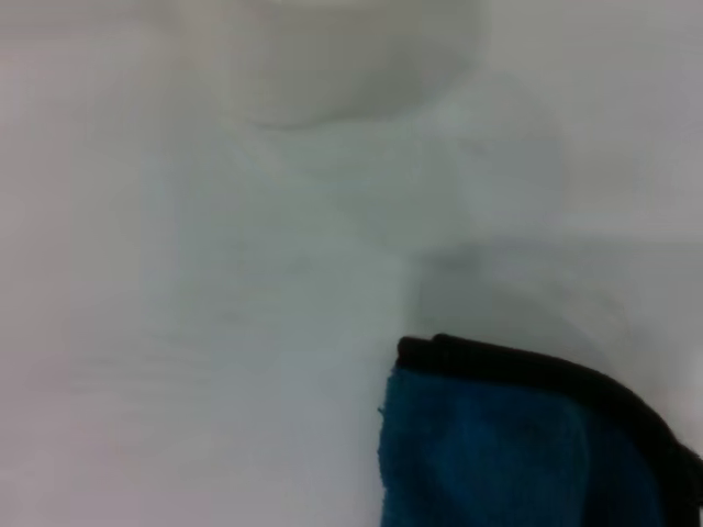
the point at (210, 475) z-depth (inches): 7.4
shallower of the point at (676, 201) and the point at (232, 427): point at (232, 427)
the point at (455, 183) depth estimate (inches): 8.6
